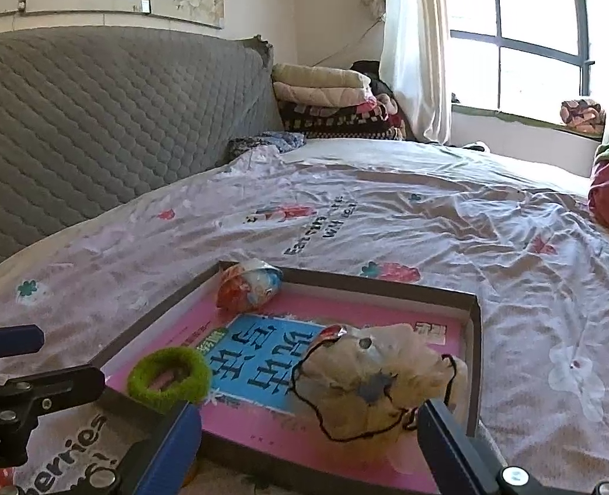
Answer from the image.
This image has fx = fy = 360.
**Question:** Need the closer of the point at (581, 367) and the point at (323, 101) to the camera.
**Answer:** The point at (581, 367)

**Question:** Find the depth of the point at (173, 48). (Unit: cm)
**Answer:** 110.7 cm

**Question:** Compute the depth of the point at (181, 159) in camera coordinates. (Unit: cm)
**Answer:** 114.8 cm

**Question:** What's the distance to the point at (514, 143) from the camera position, in cm?
**Answer:** 237.4 cm

**Question:** Length of the straight line joining the point at (208, 103) and the point at (56, 404), in cm?
**Answer:** 135.3 cm

